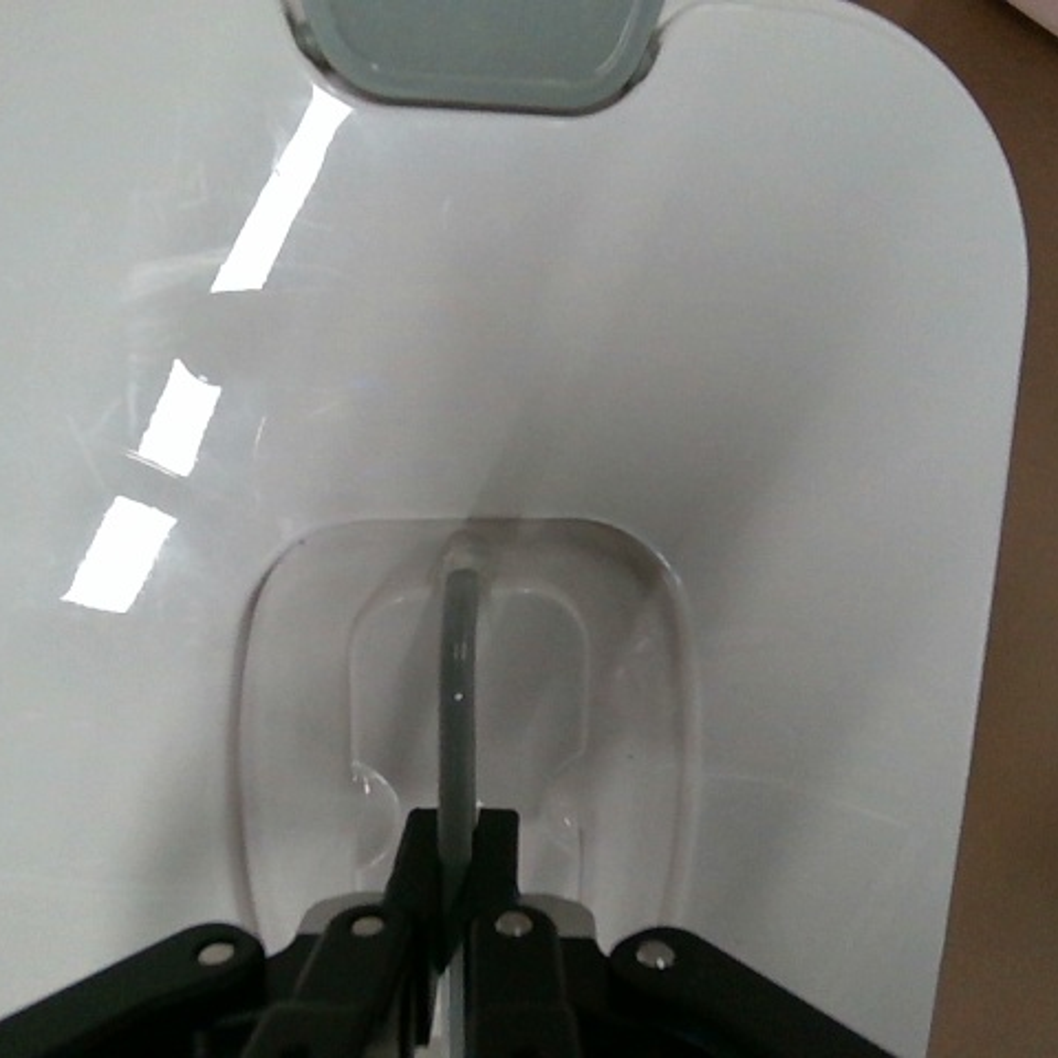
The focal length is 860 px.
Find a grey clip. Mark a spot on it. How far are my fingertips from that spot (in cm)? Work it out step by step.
Where the fingertips would meet: pixel (460, 861), depth ≈ 16.4 cm
Grey clip: pixel (474, 51), depth ≈ 17.1 cm
Ahead = object depth - fingertip depth = 17.1 - 16.4 = 0.7 cm
Right of the fingertips ≈ 0.3 cm
Down from the fingertips ≈ -16.0 cm
Total distance = √(ahead² + right² + down²) = √(0.7² + 0.3² + (-16.0)²) = 16.0 cm
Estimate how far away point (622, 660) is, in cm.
20.1
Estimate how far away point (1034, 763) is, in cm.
51.5
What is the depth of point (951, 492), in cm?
19.3
